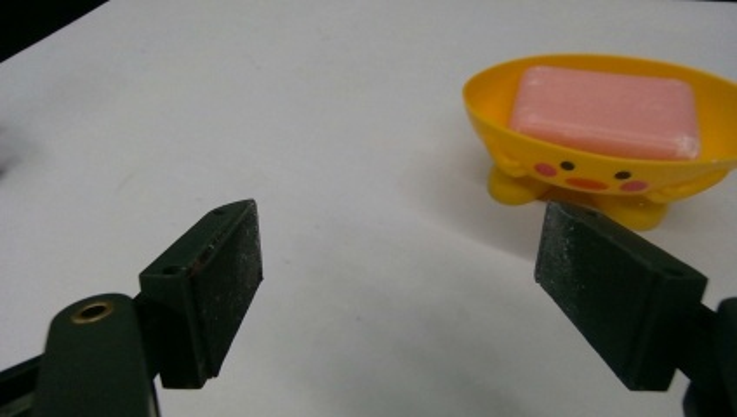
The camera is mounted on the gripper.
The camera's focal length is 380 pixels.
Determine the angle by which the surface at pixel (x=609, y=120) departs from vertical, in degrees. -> 87 degrees.
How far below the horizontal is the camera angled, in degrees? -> 52 degrees.
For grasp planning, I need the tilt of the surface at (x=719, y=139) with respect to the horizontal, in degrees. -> 26 degrees.
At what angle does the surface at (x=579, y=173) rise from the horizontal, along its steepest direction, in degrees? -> 82 degrees.
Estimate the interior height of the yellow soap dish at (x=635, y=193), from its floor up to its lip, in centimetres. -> 5.3 centimetres.
